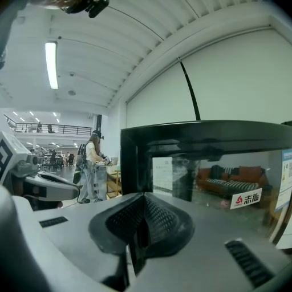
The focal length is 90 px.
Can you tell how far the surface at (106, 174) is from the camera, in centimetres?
177.1 centimetres
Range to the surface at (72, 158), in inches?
166.4 inches
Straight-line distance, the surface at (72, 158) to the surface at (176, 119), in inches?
229.1 inches
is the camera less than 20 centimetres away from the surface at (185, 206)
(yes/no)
Yes
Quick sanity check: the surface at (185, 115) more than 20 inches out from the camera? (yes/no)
Yes
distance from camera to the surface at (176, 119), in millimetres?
1131 millimetres
